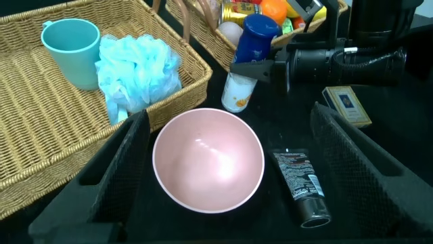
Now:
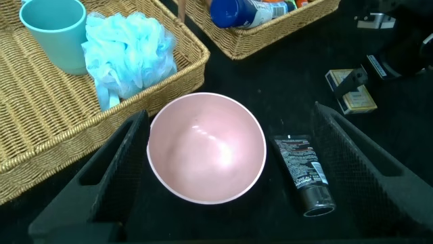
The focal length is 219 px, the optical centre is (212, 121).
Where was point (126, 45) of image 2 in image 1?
[135, 64]
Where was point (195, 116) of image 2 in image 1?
[197, 130]
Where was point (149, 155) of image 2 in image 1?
[155, 166]
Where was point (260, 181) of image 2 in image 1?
[259, 192]
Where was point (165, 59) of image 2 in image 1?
[171, 77]
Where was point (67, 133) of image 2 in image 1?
[79, 144]
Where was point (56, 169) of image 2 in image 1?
[66, 179]
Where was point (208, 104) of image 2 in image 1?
[210, 119]
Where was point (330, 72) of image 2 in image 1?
[326, 88]
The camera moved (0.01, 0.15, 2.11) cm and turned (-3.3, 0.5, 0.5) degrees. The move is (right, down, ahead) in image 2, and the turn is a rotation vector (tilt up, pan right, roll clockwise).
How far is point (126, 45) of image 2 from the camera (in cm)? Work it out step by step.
In image 1: (135, 64)
Lens distortion: small
Without the rotation = (135, 64) rotated by (3.3, -0.5, -0.5) degrees = (131, 51)
Disparity in y = 51 - 45 = 6 px, too small to triangulate
Depth by eye ≈ 28.3 cm
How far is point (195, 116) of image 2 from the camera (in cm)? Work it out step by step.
In image 1: (197, 130)
Lens distortion: small
Without the rotation = (197, 130) rotated by (3.3, -0.5, -0.5) degrees = (195, 118)
Disparity in y = 118 - 116 = 2 px, too small to triangulate
Depth by eye ≈ 32.5 cm
